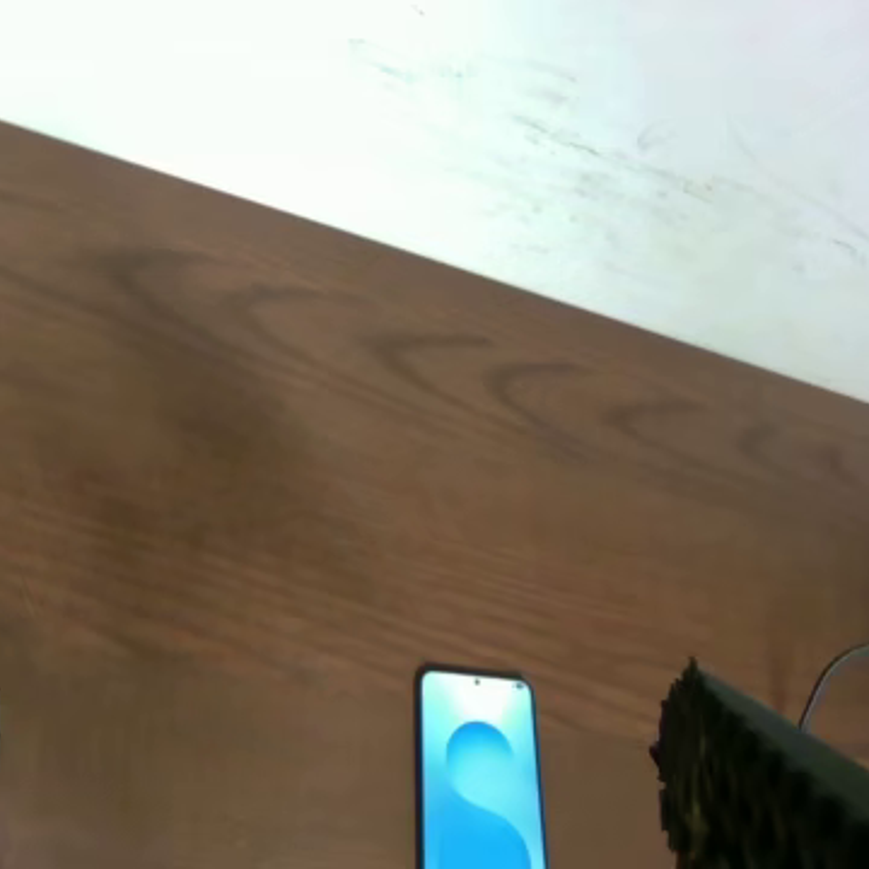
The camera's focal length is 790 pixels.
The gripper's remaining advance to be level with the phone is 26.9 cm.
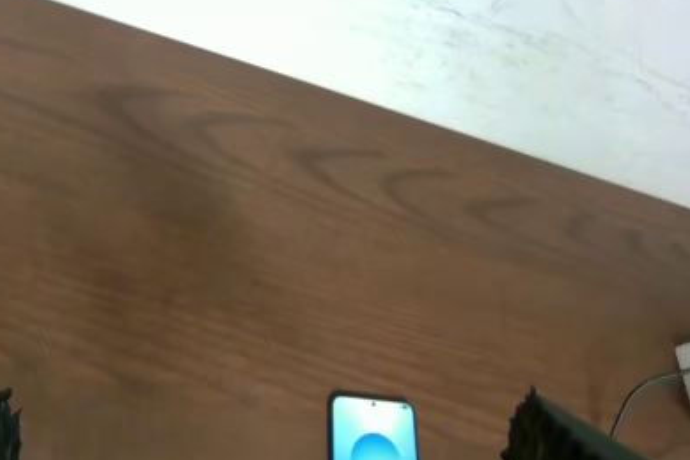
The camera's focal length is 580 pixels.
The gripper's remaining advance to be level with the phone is 26.9 cm.
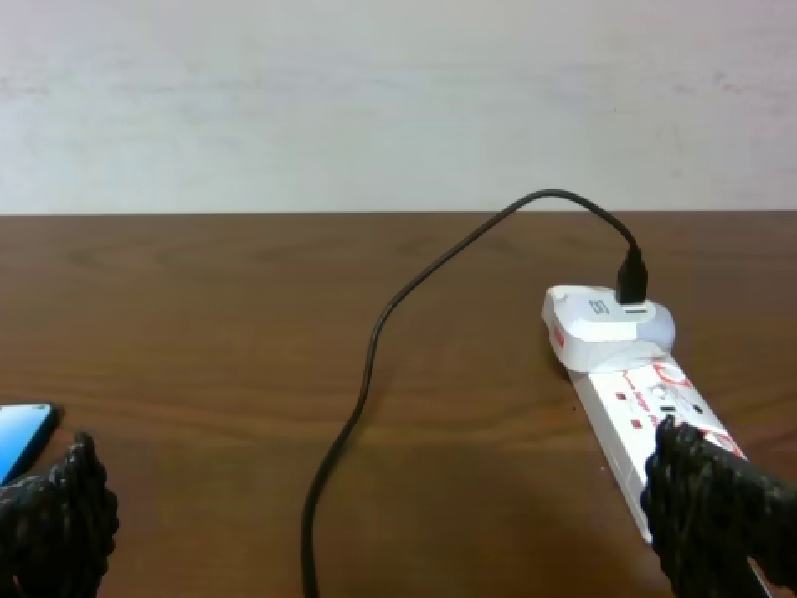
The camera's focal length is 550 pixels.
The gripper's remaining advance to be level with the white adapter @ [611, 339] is 20.9 cm.
